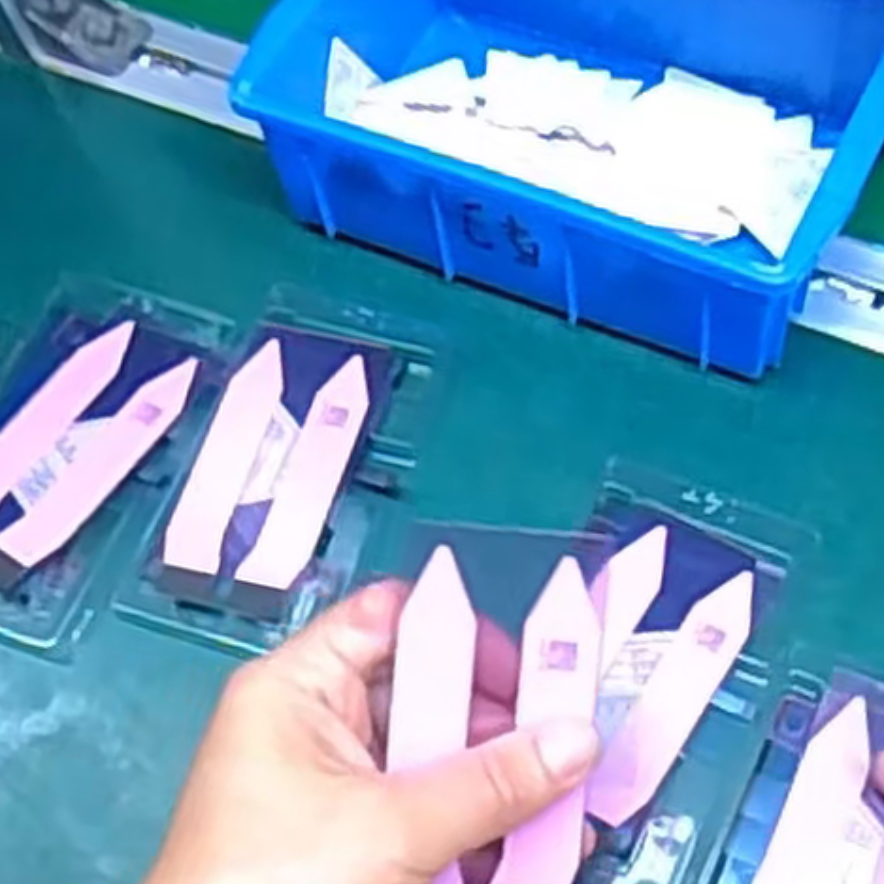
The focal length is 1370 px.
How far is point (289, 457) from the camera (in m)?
0.444
